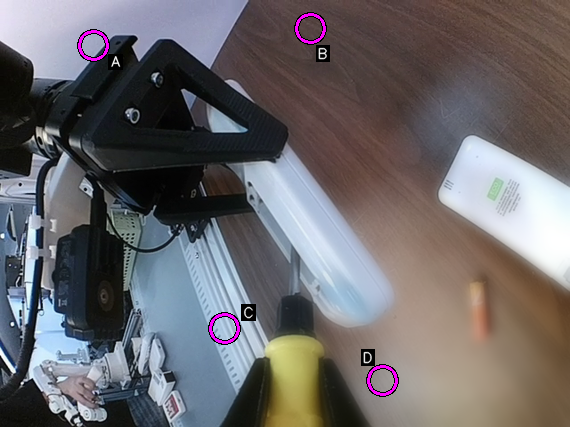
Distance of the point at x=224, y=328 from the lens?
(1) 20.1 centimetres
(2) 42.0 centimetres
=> (2) 42.0 centimetres
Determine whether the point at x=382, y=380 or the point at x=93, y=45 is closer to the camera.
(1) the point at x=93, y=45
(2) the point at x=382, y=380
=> (2) the point at x=382, y=380
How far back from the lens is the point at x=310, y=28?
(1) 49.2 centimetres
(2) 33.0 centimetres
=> (2) 33.0 centimetres
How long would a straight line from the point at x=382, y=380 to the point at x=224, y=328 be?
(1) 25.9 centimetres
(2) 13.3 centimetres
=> (1) 25.9 centimetres
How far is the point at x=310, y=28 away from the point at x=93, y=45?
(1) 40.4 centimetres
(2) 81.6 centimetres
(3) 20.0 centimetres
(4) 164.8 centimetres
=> (1) 40.4 centimetres
